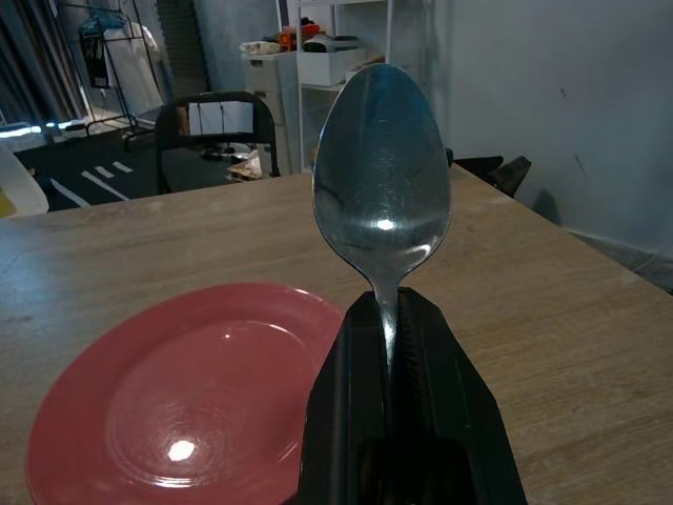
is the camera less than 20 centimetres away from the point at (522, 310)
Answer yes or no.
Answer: no
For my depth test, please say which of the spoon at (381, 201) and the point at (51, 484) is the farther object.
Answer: The point at (51, 484).
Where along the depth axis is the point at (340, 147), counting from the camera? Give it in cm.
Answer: About 12.6 centimetres.
